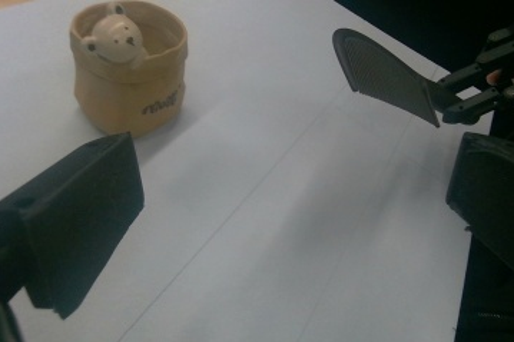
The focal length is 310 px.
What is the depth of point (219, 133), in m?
0.292
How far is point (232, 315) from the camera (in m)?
0.207
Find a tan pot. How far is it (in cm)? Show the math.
Pixel: (128, 70)
Edge pixels: (75, 68), (183, 68)
Apparent span = 183 - 75 = 108 px
Physical span: about 7.5 cm
Distance = focal length * physical span / apparent span = 310 * 7.5 / 108 = 21.5 cm
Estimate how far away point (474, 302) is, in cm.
27.2
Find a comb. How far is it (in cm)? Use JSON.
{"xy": [387, 67], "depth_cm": 19.4}
